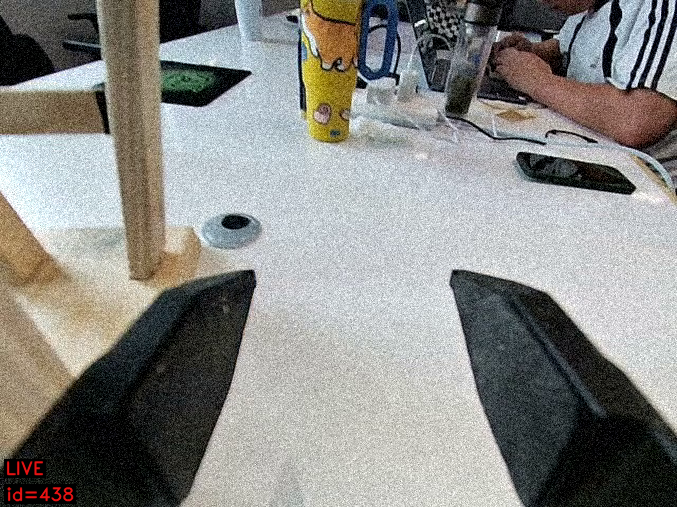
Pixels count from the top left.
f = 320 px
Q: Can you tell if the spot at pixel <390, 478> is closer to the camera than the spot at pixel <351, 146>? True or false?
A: True.
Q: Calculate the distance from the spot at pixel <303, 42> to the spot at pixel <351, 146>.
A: Approximately 0.156 m.
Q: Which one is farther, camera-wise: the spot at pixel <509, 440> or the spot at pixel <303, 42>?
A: The spot at pixel <303, 42>.
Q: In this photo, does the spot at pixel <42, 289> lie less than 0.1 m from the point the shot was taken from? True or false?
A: False.
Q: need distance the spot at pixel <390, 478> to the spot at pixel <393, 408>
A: Approximately 0.040 m.
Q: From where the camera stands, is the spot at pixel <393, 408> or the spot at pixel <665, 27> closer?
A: The spot at pixel <393, 408>.
